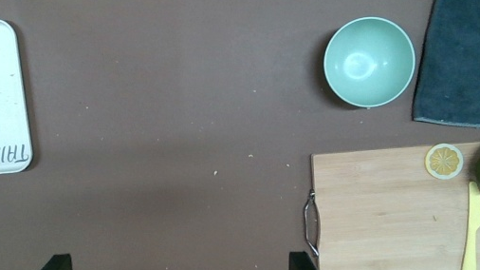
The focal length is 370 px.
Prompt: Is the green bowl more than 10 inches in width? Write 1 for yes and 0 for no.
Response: 0

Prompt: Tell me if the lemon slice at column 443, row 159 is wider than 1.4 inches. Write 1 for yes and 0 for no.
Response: 1

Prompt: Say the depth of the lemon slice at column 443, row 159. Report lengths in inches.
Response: 23.1

